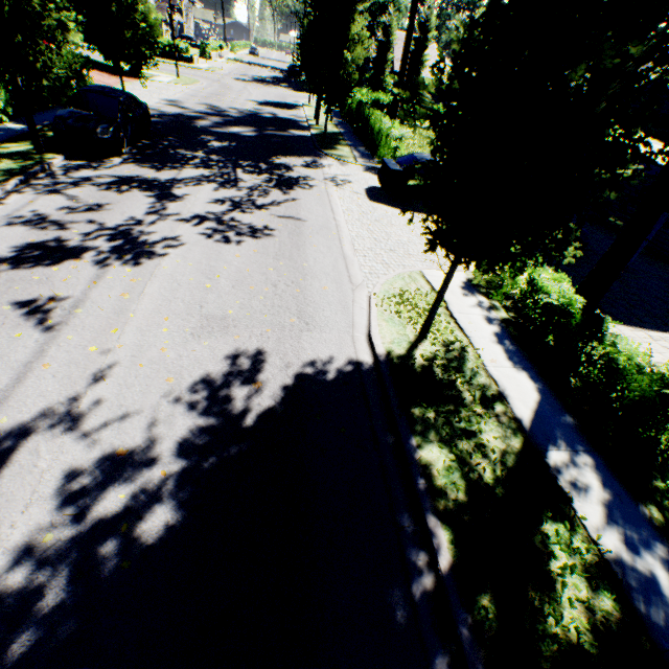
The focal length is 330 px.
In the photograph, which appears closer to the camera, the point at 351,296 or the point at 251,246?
the point at 351,296

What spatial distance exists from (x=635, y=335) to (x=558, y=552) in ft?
23.6

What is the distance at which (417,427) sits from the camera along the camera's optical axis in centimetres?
505

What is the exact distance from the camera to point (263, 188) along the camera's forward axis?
12023 millimetres

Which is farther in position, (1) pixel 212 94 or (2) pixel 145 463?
(1) pixel 212 94

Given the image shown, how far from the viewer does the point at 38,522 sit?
3.44 metres

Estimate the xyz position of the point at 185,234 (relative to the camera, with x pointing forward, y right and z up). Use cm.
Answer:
(850, -379, 254)

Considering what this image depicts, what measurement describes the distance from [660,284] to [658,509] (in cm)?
1027

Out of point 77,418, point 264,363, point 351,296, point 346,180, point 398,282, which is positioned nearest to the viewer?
point 77,418

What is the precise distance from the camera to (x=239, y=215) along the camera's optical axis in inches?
390

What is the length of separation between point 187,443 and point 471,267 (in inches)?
351

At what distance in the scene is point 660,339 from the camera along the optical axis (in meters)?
8.57

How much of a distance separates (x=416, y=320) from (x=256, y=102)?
2786cm

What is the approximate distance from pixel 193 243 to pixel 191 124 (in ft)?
43.6

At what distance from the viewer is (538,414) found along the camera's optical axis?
5.69 meters

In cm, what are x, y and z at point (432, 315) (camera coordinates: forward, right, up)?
(644, 188, 37)

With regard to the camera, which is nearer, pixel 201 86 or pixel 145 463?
pixel 145 463

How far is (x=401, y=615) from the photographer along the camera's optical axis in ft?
11.1

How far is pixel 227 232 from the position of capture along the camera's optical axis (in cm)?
896

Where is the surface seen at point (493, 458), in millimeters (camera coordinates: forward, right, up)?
(4848, 2310, -1795)

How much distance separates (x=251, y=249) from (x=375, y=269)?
3.24m

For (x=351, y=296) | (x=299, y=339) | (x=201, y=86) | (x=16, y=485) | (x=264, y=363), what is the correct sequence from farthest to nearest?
(x=201, y=86) > (x=351, y=296) > (x=299, y=339) > (x=264, y=363) > (x=16, y=485)

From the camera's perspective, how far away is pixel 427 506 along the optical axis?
4148 millimetres
